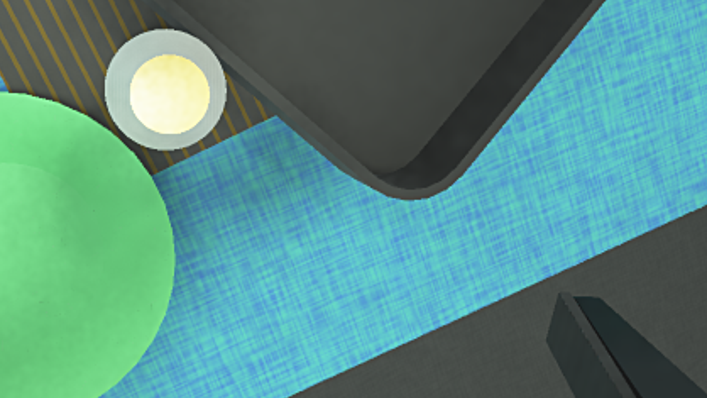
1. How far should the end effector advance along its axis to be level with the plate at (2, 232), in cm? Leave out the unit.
24.0
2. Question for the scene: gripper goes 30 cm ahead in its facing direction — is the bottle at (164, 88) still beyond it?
nope
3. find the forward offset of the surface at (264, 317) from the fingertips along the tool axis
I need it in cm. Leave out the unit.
25.0
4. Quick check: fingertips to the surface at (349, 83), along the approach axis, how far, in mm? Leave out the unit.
311
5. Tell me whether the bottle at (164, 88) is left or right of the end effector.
left
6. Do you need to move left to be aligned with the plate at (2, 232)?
yep
